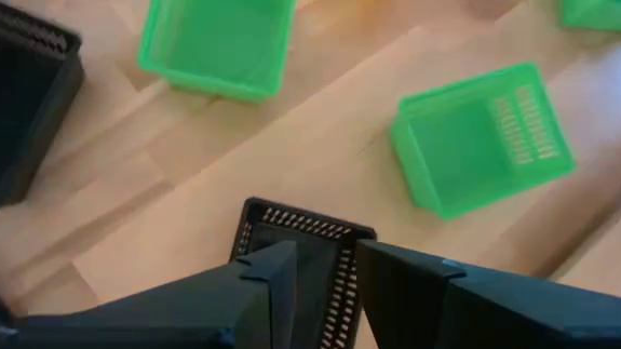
How far left/right must the TCP travel to sit in line with the black basket located at (273, 223) in cm?
2.6 cm left.
What depth would a depth sensor at the camera report for the green basket located at (480, 145) in cm?
37.3 cm.
How far do I shift left or right to line up with the green basket located at (480, 145) in cm?
19.3 cm right.
Ignoring left-right and up-down, how far ahead of the fingers along the tool axis is the black basket located at (273, 223) in cm?
19.7 cm.
